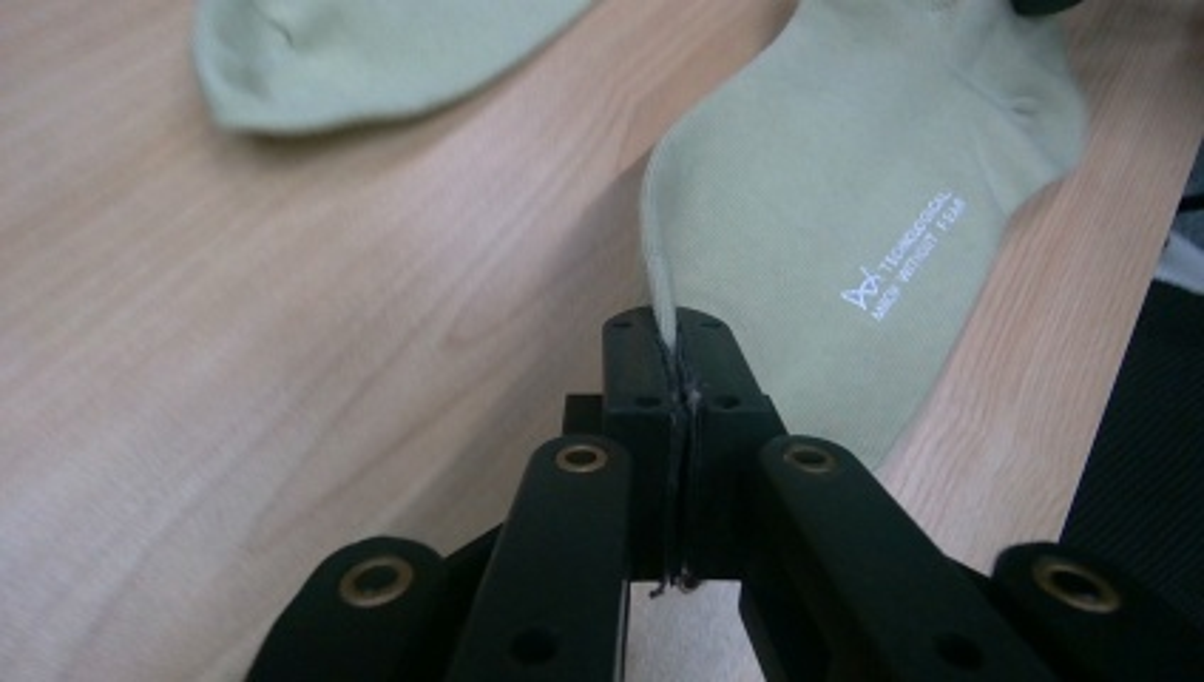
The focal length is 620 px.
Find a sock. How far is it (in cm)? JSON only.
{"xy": [841, 177], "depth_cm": 13.9}
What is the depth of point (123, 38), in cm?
14.2
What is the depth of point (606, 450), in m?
0.074
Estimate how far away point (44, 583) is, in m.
0.099
